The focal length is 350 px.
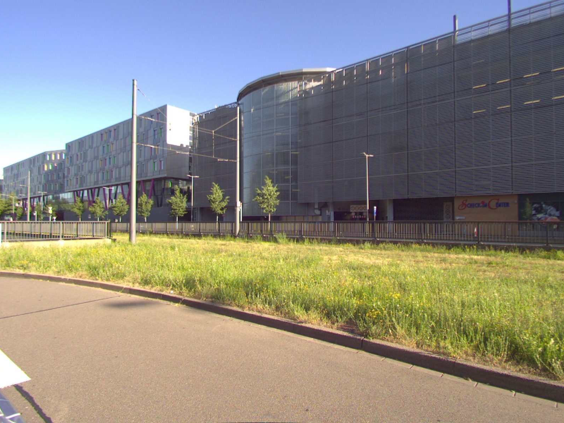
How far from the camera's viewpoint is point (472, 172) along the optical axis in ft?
133

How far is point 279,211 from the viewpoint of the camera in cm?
5692

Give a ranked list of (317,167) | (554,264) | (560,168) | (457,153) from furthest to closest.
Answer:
(317,167) → (457,153) → (560,168) → (554,264)

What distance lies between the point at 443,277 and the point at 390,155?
1625 inches

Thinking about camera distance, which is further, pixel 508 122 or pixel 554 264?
pixel 508 122

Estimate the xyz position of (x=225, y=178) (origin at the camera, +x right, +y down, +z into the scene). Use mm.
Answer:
(-10590, -5971, 65639)

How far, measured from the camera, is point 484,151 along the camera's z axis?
39903 mm

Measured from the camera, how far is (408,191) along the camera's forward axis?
45.9 m

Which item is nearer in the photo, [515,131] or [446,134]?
[515,131]

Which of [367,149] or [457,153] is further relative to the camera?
[367,149]

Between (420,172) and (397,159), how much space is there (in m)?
3.31

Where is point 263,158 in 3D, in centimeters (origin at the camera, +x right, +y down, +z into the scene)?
(-309, -855, 5875)

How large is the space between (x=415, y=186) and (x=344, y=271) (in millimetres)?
37812

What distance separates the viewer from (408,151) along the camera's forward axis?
45.0 meters

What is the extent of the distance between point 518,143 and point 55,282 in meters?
43.1

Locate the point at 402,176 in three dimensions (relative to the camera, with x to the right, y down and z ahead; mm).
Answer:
(15167, -4299, 45251)

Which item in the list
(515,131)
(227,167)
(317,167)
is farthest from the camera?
(227,167)

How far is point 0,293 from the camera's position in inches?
277

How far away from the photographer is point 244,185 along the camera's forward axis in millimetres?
62190

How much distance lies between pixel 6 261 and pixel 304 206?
46310 mm

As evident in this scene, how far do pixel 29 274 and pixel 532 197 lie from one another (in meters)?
43.5

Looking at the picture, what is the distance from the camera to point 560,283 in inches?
307

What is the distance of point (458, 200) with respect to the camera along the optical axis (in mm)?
41834
